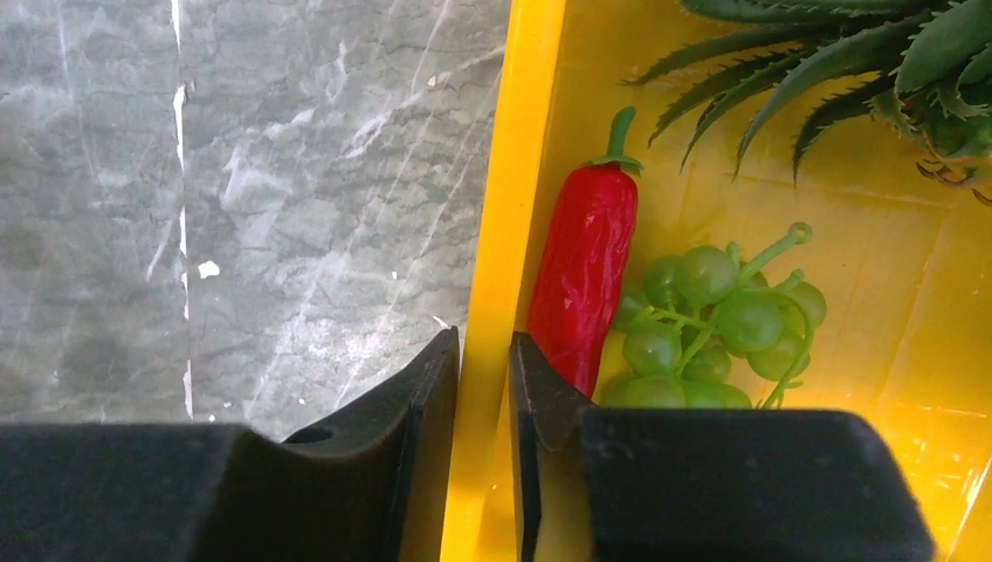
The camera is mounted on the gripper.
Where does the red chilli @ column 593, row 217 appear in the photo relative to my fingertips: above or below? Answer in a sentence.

The red chilli @ column 593, row 217 appears above the fingertips in the photo.

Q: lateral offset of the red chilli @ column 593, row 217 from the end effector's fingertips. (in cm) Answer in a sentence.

Relative to the jaws, the side-to-side position of the red chilli @ column 593, row 217 is 3.3 cm to the right.

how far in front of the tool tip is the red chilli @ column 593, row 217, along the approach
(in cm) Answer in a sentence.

The approach-axis offset between the TCP and the red chilli @ column 593, row 217 is 3.6 cm.

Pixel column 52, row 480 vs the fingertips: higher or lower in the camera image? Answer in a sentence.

Pixel column 52, row 480 is lower in the camera image.

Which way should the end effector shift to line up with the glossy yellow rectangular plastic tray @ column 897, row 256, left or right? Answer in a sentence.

Relative to the end effector, the glossy yellow rectangular plastic tray @ column 897, row 256 falls on the right.

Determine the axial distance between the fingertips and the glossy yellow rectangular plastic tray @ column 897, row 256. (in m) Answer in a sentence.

For the fingertips to be even with the glossy yellow rectangular plastic tray @ column 897, row 256, the arm must advance 0.047 m.

